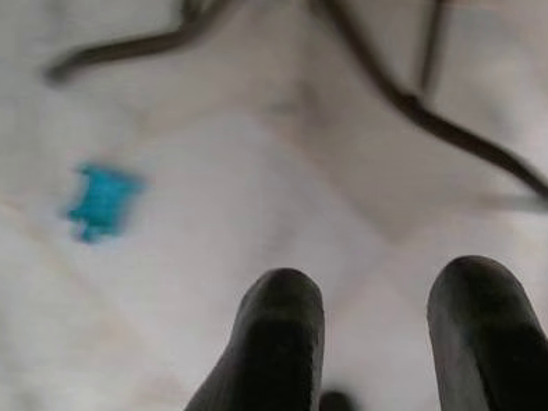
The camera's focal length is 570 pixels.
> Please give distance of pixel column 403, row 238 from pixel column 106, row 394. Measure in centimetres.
37.7 centimeters.
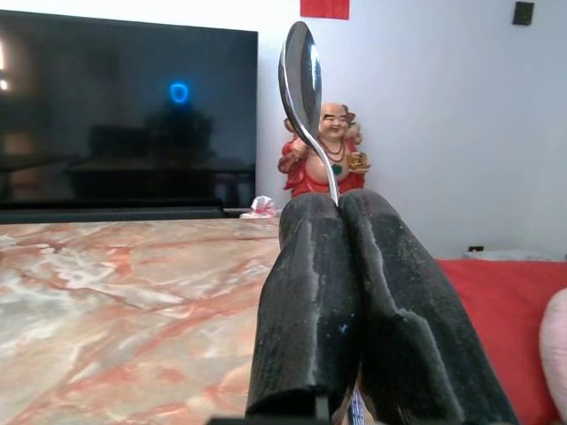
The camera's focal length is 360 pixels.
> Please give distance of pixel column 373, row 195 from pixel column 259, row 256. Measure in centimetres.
58.5 centimeters.
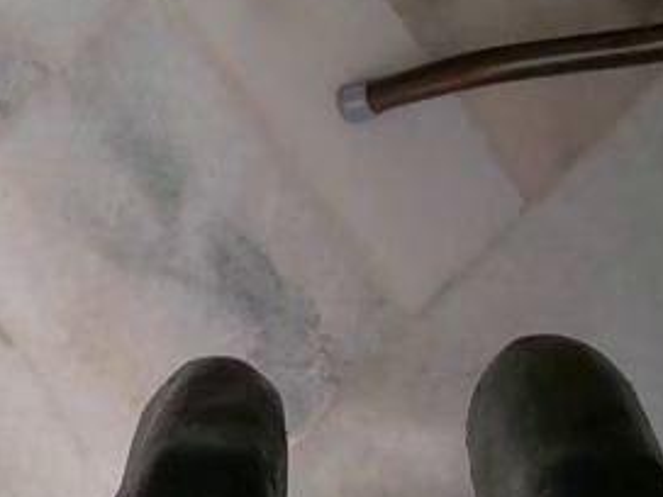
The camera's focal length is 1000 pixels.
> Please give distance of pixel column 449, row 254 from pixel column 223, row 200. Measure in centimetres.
15.6 centimeters.
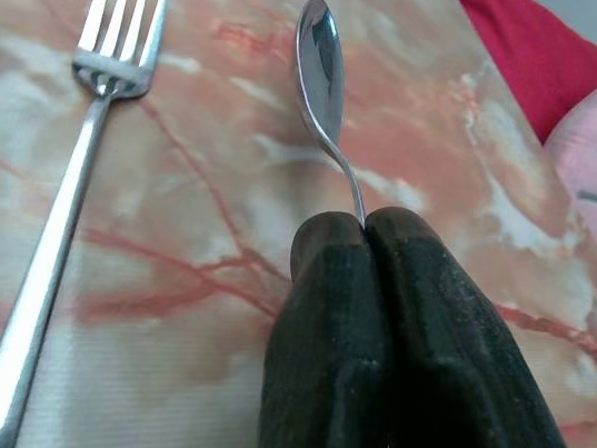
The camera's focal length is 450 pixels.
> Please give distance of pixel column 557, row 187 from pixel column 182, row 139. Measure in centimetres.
23.5 centimeters.
